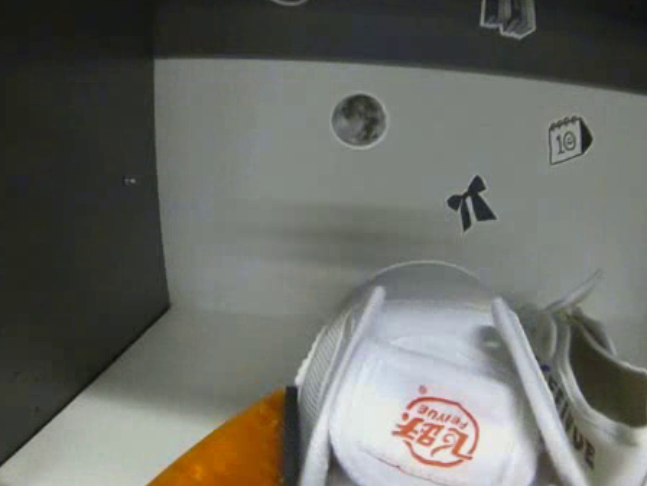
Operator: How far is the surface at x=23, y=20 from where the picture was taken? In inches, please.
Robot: 5.8 inches
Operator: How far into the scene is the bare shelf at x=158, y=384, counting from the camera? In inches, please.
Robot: 10.6 inches
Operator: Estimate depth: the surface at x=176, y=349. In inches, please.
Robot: 12.5 inches
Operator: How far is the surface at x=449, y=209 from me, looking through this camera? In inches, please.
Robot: 13.4 inches
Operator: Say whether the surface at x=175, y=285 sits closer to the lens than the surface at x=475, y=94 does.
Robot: no
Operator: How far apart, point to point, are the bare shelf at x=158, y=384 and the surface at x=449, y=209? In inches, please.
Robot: 9.8 inches
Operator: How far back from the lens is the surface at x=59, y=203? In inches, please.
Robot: 8.4 inches
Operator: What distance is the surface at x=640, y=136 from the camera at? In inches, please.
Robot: 11.9 inches
